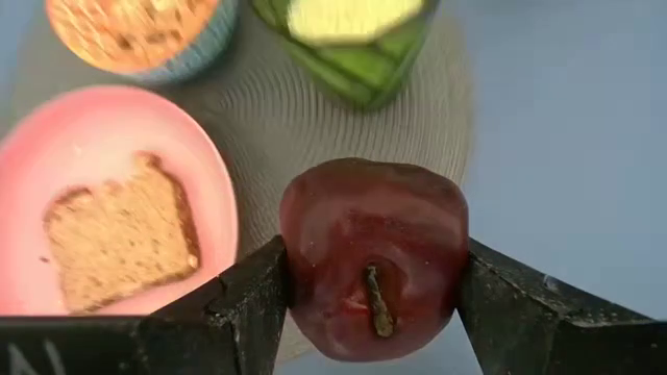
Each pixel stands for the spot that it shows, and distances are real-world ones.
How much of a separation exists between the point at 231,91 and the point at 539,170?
0.711 ft

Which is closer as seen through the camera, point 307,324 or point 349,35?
point 307,324

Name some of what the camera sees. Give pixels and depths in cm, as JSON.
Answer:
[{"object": "dark red fruit", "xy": [374, 255], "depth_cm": 8.5}]

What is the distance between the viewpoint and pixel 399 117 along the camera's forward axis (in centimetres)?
22.6

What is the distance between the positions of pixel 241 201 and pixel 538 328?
8.01 inches

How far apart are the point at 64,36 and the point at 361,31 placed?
185mm

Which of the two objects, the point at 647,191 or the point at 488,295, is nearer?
the point at 488,295

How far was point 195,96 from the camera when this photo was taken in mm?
250

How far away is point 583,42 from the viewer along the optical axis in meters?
0.22

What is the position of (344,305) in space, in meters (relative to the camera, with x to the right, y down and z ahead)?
(0.003, 0.030, 0.086)

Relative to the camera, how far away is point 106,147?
0.24m

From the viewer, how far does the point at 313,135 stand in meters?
0.23

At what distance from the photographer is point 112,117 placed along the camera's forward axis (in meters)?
0.24

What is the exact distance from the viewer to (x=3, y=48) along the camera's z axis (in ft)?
0.92

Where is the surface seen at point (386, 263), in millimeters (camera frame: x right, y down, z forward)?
(13, 19, 86)

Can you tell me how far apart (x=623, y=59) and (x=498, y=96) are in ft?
0.26

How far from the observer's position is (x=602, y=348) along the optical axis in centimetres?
4.9

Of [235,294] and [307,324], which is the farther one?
[307,324]
